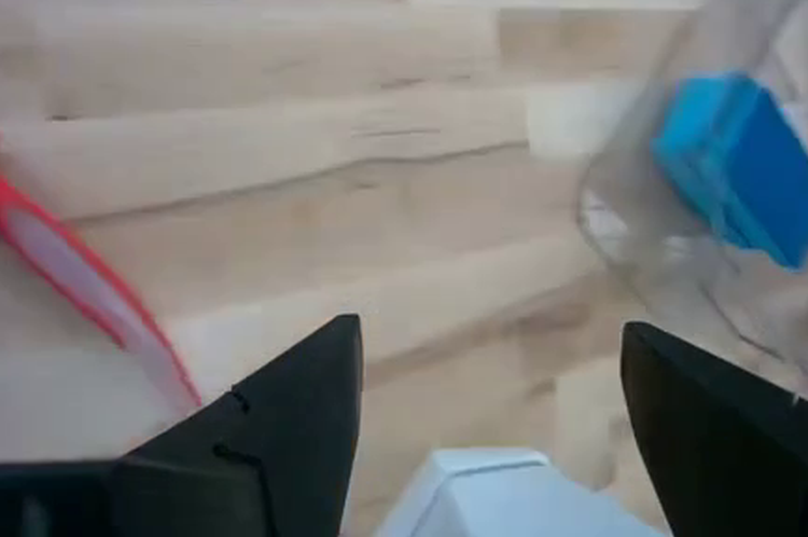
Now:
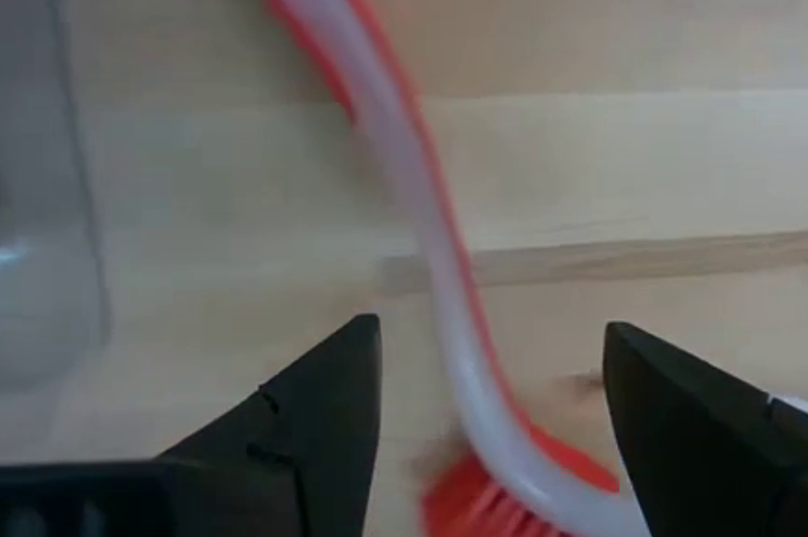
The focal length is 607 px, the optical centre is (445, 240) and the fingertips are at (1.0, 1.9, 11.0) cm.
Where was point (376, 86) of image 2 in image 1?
[132, 325]
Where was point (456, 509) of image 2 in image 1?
out of view
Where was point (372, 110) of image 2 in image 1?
[133, 339]
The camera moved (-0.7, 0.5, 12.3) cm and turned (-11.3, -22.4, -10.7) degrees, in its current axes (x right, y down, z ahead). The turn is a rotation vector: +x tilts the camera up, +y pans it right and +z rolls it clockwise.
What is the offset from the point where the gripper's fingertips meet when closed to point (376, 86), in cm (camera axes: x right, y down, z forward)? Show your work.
In image 1: (132, 325)
Lens distortion: small
With the camera's turn undone = (132, 325) rotated by (11.3, 22.4, 10.7) degrees = (394, 169)
Shift in y = 169 - 86 = 83 px
Pixels from centre = 169 - 240 = -71 px
Depth = (focal length · move down - pixels from centre · move ahead) / shift = (607 · 0.5 - (-71) · 12.3) / 83 = (303.5 - (-873.3)) / 83 = 1176.8 / 83 = 14.2 cm
Right of the camera = (x - centre x) · depth / focal length = (376 - 445) · 14.2 / 607 = -1.6 cm
Down from the camera = (y - centre y) · depth / focal length = (86 - 240) · 14.2 / 607 = -3.6 cm
From the fingertips = (right, down, depth) - fingertips = (-1.6, -3.6, 14.2) - (1.0, 1.9, 11.0) = (-2.6, -5.5, 3.2) cm
Would closing now pinch that exact spot? no
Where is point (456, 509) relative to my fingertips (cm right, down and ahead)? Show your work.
In image 1: out of view, so can't triangulate
Depth by eye ≈ 17.6 cm
Right of the camera = (x - centre x) · depth / focal length = (456 - 445) · 17.6 / 607 = 0.3 cm
Down from the camera = (y - centre y) · depth / focal length = (509 - 240) · 17.6 / 607 = 7.8 cm
From the fingertips = (right, down, depth) - fingertips = (0.3, 7.8, 17.6) - (1.0, 1.9, 11.0) = (-0.7, 5.9, 6.6) cm
Would closing now pinch that exact spot? no
